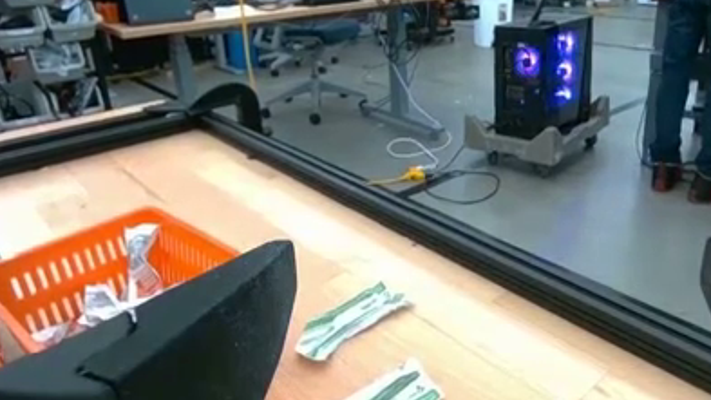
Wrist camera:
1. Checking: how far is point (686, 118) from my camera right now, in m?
Approximately 2.14 metres
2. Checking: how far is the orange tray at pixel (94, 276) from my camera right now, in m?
Approximately 0.42 metres
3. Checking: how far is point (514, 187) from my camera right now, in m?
Approximately 2.24 metres
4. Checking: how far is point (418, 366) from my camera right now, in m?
Approximately 0.35 metres
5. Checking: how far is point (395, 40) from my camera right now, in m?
Approximately 2.83 metres
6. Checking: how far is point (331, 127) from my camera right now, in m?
Approximately 3.12 metres
